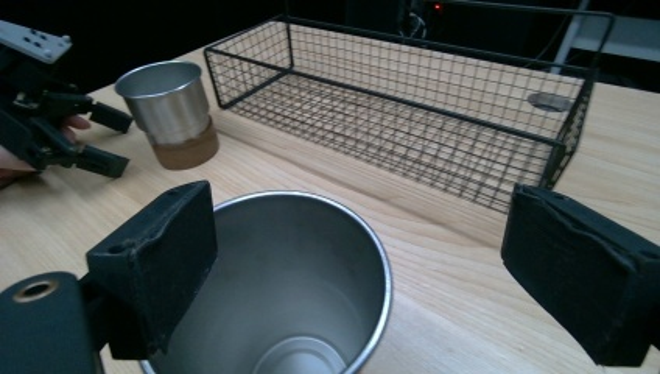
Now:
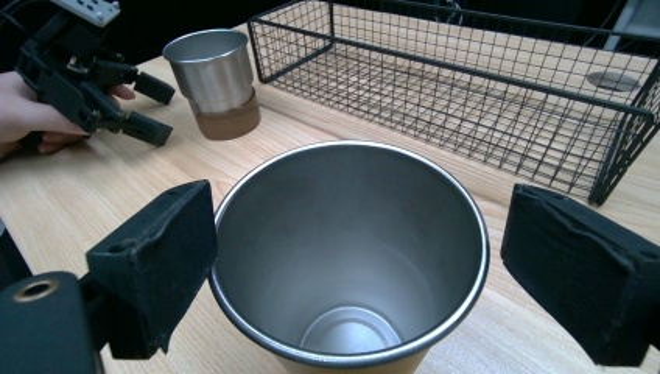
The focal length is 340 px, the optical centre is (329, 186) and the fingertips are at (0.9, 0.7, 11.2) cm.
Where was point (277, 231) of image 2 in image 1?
[218, 275]
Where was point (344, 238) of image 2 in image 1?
[284, 277]
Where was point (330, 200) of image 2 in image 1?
[268, 243]
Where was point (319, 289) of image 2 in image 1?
[265, 324]
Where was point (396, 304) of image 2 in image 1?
[337, 332]
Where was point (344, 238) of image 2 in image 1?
[284, 277]
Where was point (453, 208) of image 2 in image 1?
[372, 253]
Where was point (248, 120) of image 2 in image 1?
[206, 149]
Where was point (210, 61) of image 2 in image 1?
[164, 95]
